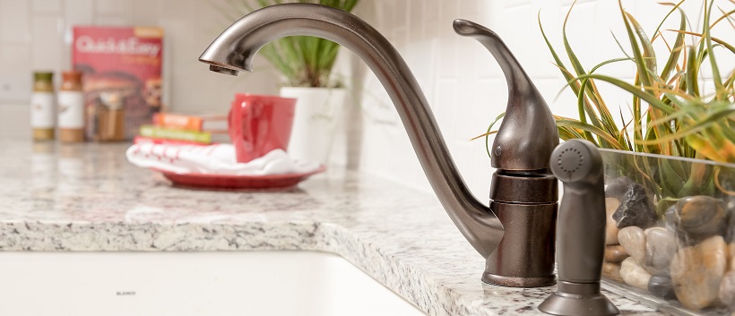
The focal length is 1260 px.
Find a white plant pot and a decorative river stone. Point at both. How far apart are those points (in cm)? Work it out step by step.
White plant pot: at (314, 121), depth ≈ 187.8 cm
Decorative river stone: at (699, 273), depth ≈ 103.2 cm
Offset in the image plane ≈ 38.2 cm
Depth offset = 187.8 - 103.2 = 84.6 cm
Distance = √(offset in the image plane² + depth offset²) = √(38.2² + 84.6²) = 92.8 cm
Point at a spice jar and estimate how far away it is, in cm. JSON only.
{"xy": [71, 108], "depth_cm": 219.4}
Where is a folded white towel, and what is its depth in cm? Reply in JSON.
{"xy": [213, 159], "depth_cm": 162.9}
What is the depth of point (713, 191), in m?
1.028
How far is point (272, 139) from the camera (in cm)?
169.3
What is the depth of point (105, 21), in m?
2.299
